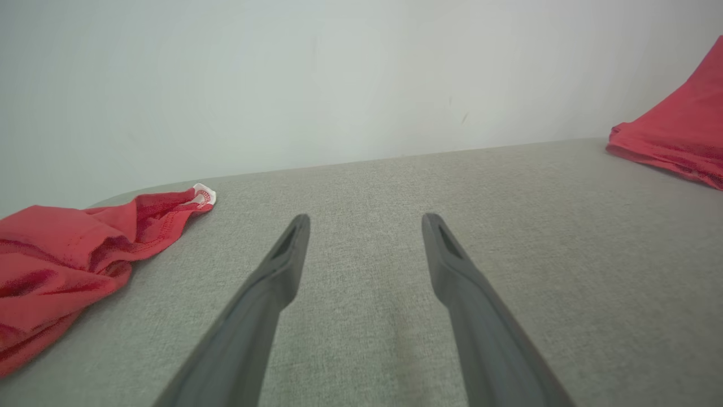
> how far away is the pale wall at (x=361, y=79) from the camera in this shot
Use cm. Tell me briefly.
Roughly 45.7 centimetres.
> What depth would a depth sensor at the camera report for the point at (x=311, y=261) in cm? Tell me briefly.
The depth is 19.9 centimetres.
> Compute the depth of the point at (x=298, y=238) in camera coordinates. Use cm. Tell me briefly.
That's 9.3 centimetres.
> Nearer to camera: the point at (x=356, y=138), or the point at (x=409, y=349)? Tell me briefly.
The point at (x=409, y=349), I think.
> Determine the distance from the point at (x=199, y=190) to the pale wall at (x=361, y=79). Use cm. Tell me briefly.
It comes to 31.6 centimetres.
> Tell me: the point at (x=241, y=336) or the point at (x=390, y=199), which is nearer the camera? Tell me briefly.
The point at (x=241, y=336) is closer.
